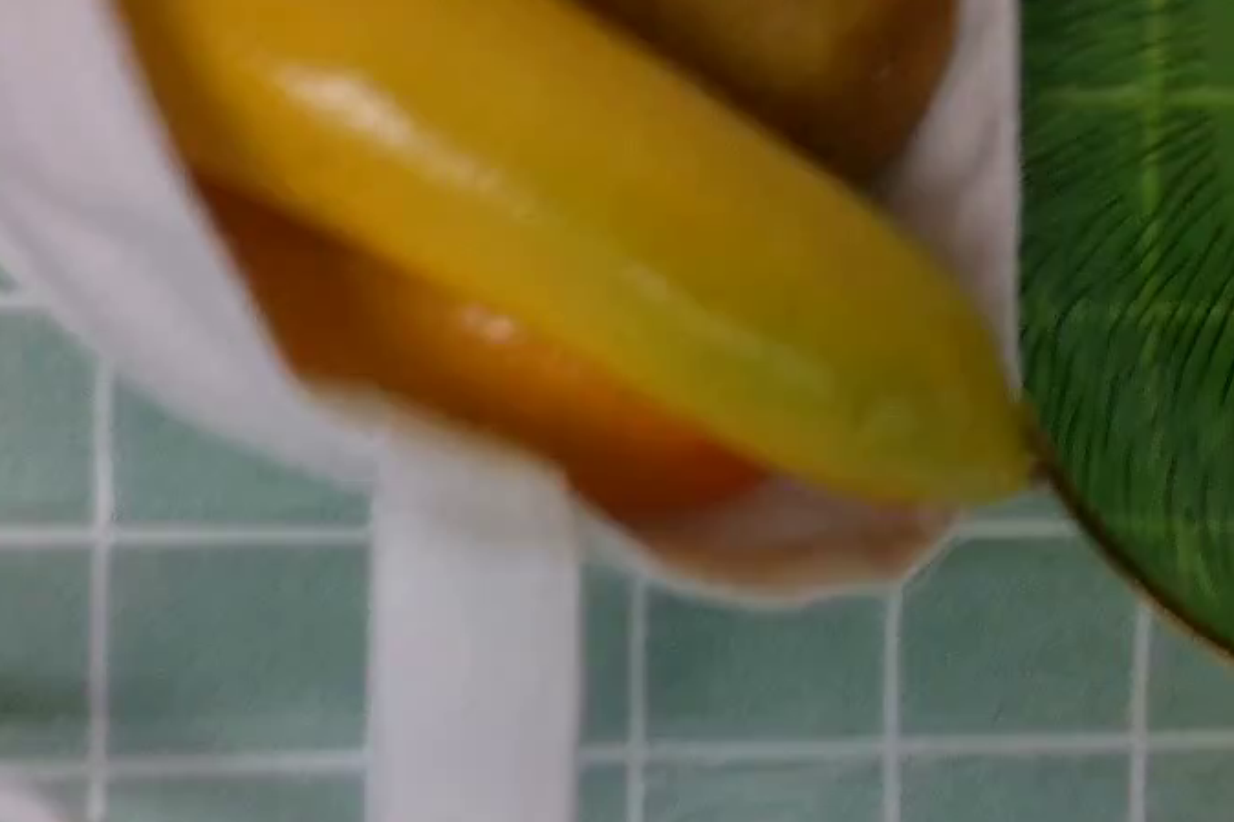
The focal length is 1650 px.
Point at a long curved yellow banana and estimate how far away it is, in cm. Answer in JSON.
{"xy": [390, 83], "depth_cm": 19.0}
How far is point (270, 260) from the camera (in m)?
0.222
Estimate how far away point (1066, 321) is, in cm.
30.5
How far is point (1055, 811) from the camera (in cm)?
30.8
